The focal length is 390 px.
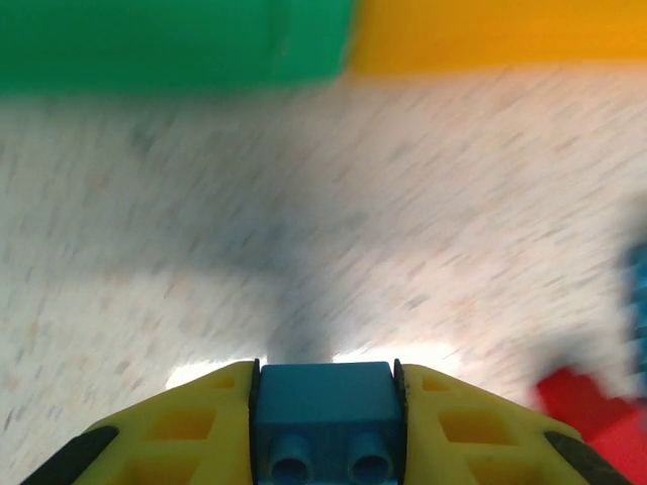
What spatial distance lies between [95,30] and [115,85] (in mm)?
15

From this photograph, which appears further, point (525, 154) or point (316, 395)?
point (525, 154)

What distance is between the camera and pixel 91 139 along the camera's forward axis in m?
0.118

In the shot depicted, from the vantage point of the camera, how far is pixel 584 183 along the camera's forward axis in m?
0.146

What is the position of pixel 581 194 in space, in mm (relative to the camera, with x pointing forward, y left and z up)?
(147, -97, 18)

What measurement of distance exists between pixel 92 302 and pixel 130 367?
26mm

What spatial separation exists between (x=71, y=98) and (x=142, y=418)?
9.8cm

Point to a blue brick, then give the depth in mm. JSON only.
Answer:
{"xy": [324, 413], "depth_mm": 74}

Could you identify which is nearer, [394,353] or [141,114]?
[141,114]

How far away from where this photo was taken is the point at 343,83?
0.413 feet

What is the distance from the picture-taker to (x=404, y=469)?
0.071 meters

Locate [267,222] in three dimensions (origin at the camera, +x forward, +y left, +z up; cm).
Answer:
(13.1, 1.9, 0.6)

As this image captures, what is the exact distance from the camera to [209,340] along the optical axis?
0.446 ft

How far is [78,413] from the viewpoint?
13.4 cm

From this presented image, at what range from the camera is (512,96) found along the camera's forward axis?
0.444 feet

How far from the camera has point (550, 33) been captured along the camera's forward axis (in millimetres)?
132

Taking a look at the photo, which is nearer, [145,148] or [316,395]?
[316,395]

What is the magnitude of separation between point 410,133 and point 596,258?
91 millimetres
